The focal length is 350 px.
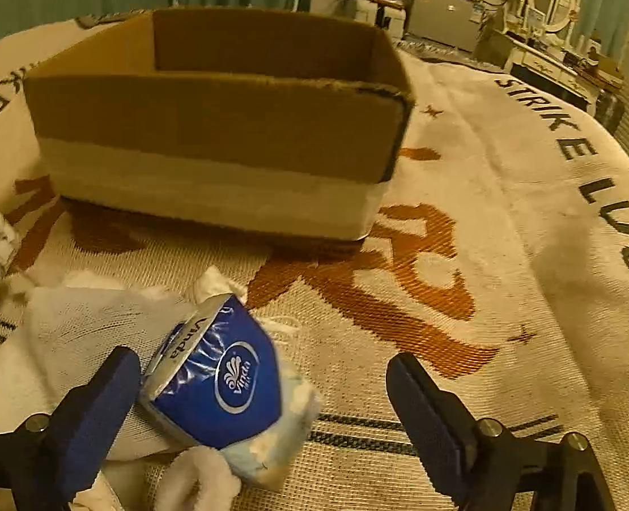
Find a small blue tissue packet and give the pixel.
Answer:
(230, 381)

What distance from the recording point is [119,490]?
10.9cm

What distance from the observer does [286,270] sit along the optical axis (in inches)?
7.89

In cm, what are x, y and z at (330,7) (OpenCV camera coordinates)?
(14.8, -146.6, 169.7)

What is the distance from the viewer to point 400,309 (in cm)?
19.7

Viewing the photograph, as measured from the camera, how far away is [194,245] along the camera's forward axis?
200 millimetres

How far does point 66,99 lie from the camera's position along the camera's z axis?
0.436ft

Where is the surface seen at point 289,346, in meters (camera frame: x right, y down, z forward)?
(-0.012, 0.047, 0.175)

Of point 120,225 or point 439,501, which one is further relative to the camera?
point 120,225

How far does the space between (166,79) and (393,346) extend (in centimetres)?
17.3

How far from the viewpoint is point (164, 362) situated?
0.338ft

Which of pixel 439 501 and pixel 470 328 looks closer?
pixel 439 501

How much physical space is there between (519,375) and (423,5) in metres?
1.816

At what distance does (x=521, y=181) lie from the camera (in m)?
0.280

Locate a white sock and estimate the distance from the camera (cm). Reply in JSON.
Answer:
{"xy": [49, 347], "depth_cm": 9.0}

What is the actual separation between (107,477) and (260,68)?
327mm

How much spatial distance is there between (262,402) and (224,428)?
17 mm

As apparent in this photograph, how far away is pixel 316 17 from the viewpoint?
253mm
